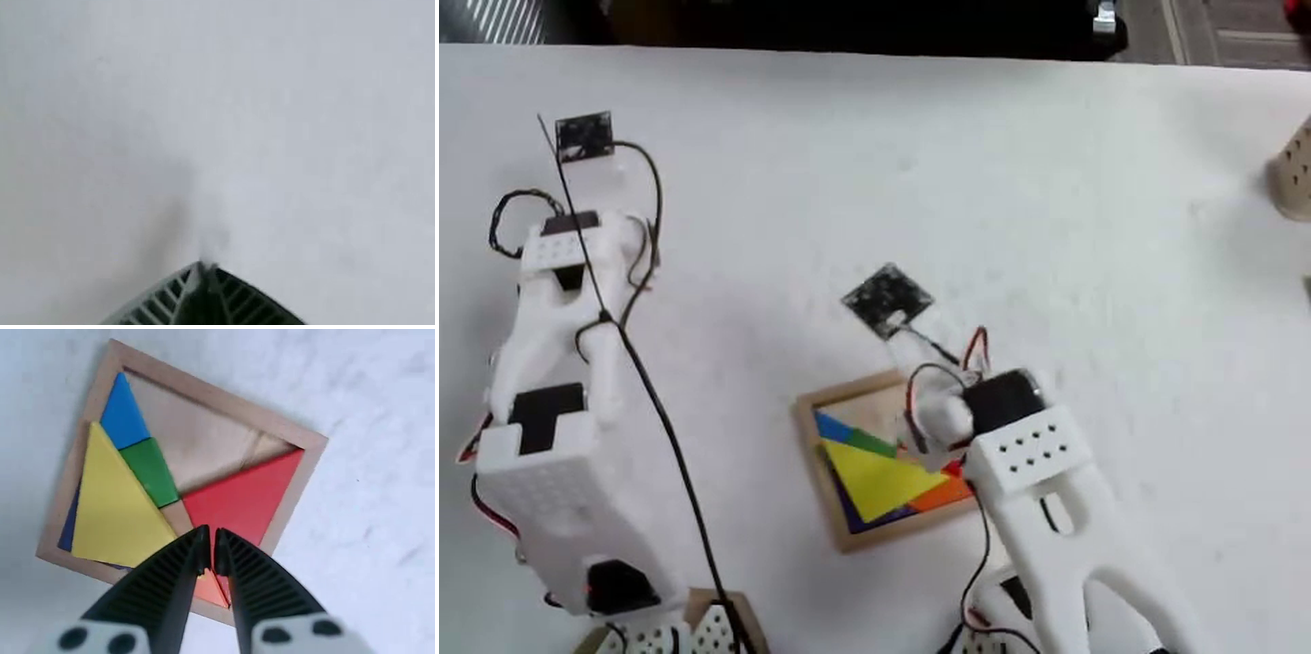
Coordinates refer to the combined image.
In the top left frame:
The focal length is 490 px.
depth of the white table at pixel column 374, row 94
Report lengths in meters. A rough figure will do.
0.13 meters.
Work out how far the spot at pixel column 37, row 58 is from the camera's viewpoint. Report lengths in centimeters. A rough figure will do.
13 centimeters.
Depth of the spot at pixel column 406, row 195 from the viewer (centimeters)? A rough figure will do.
13 centimeters.
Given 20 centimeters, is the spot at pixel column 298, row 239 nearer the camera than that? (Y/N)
Y.
